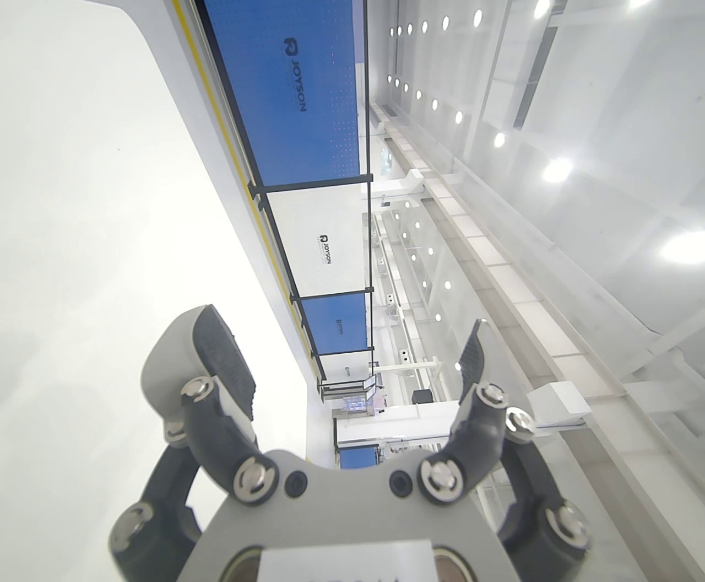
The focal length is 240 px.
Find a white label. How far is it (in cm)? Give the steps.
Pixel: (385, 560)
Edges: (260, 560), (433, 560)
Size in the image = 433 - 260 = 173 px
Actual size ≈ 3.4 cm
Depth = focal length × actual size / size in the image = 240 × 3.4 / 173 = 4.7 cm
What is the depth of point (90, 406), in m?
0.18
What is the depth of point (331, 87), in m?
1.52
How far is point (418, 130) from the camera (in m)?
5.92
